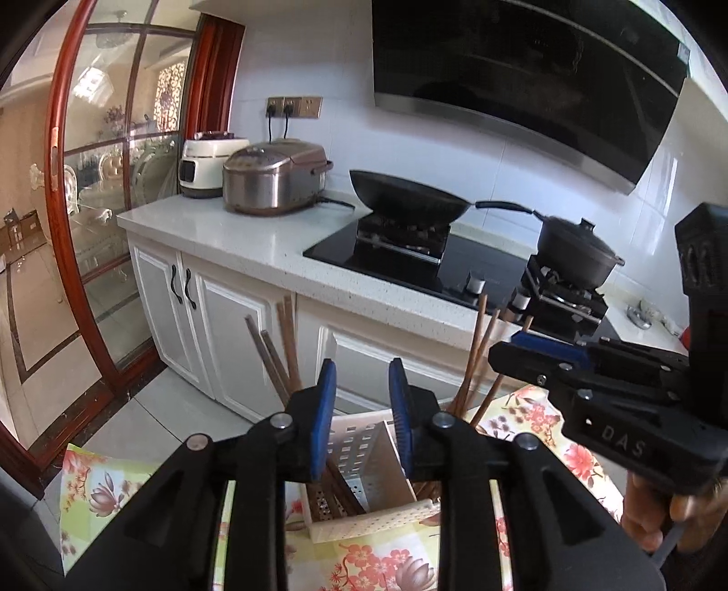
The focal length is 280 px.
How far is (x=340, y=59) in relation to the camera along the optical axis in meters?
0.745

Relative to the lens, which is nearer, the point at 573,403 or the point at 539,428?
the point at 573,403

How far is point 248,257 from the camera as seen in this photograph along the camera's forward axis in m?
0.517

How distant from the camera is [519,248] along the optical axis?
0.839m

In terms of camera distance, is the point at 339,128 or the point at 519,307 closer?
the point at 519,307

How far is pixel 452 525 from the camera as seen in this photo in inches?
1.67

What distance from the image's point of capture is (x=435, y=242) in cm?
60.8

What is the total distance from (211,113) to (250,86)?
0.223 meters

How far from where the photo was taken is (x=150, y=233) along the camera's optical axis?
0.609m

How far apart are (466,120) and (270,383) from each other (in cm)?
95.8

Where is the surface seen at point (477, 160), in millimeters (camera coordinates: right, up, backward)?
(375, 455, -787)

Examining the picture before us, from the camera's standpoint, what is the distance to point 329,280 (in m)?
0.488

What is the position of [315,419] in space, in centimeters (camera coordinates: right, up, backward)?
(-1.5, -3.8, -8.2)

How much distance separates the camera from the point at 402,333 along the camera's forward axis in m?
0.490

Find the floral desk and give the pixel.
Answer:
(373, 559)

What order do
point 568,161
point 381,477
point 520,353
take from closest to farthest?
1. point 520,353
2. point 381,477
3. point 568,161

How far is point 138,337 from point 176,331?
51.9 centimetres

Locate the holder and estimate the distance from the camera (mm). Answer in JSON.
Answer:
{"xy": [364, 455], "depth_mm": 239}

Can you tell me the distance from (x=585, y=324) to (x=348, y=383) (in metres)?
0.581
